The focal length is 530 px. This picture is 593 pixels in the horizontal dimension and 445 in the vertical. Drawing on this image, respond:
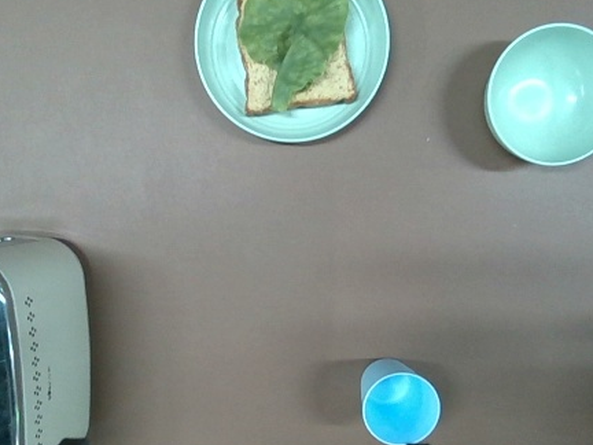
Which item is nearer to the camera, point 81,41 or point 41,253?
point 41,253

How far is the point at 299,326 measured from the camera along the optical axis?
59.4 cm

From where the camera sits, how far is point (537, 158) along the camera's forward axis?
1.825 ft

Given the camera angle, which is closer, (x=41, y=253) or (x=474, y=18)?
(x=41, y=253)

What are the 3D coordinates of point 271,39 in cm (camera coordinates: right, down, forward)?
(-2.6, -18.3, 55.3)

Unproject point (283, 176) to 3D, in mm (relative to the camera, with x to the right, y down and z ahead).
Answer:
(-15, -49, 587)

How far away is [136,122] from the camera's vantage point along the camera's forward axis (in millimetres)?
581

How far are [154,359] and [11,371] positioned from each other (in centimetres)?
19.3

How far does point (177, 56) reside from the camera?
579 mm

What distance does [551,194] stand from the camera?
59.2cm

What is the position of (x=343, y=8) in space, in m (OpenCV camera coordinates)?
(0.047, -0.214, 0.558)

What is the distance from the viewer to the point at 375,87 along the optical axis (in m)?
0.569

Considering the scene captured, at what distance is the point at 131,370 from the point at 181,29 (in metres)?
0.379

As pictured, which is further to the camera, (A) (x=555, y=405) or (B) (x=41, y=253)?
(A) (x=555, y=405)

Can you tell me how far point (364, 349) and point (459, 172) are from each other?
0.727 feet

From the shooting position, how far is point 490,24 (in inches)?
22.98

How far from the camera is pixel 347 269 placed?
1.943 ft

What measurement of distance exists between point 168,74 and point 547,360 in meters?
0.528

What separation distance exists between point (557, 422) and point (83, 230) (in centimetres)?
58.5

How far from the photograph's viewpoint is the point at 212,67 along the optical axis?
56.9cm

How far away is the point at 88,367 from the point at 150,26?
373 mm
